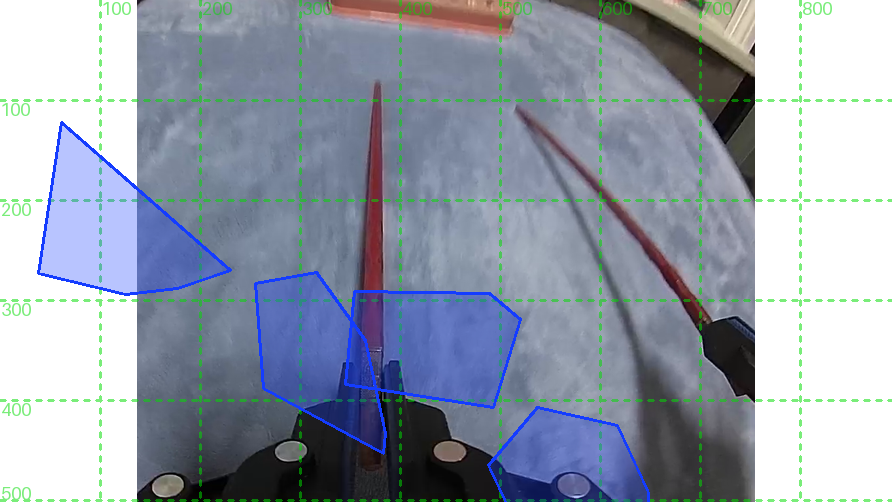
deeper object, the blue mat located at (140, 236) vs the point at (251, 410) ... blue mat located at (140, 236)
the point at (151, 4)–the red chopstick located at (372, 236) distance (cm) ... 39
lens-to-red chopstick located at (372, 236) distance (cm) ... 17
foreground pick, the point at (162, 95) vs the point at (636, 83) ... point at (162, 95)
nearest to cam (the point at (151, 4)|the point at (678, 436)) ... point at (678, 436)
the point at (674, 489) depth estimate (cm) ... 16
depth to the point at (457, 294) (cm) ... 18
